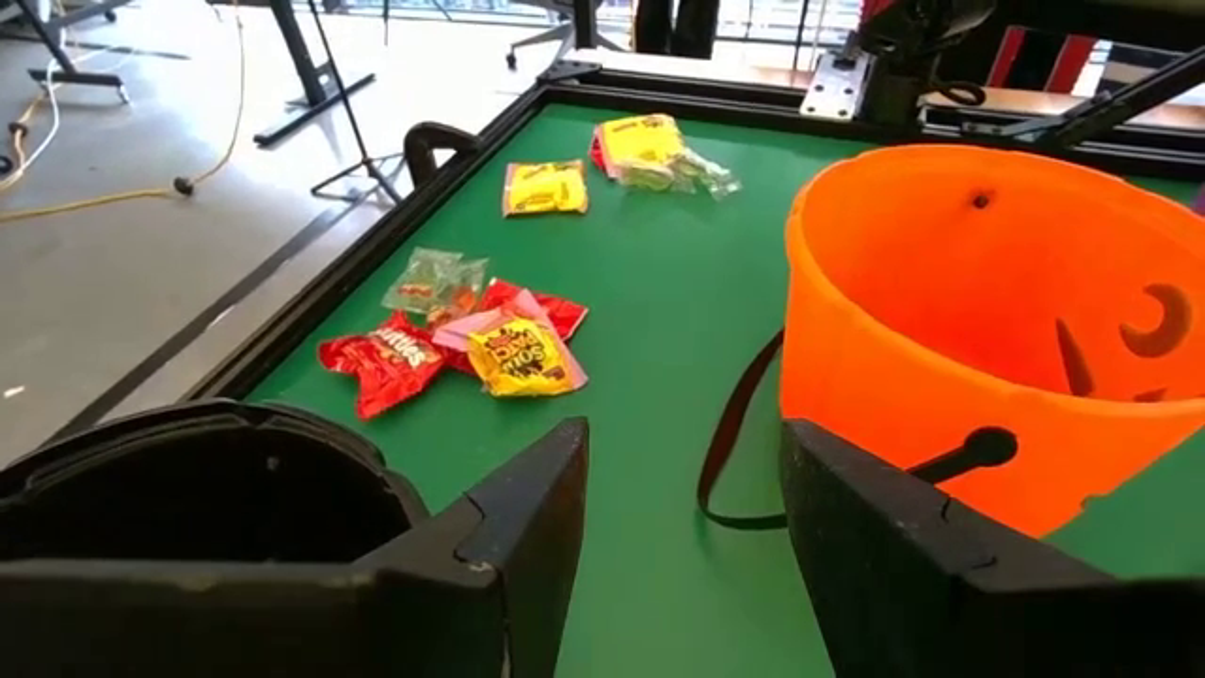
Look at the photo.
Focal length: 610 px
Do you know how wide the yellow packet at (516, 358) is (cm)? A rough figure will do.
5 centimeters
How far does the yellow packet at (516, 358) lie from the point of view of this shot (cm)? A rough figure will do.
Maybe 37 centimeters.
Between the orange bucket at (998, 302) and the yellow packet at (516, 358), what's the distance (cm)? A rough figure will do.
Looks like 28 centimeters.
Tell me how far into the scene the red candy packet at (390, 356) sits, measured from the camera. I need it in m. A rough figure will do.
Close to 0.39 meters.
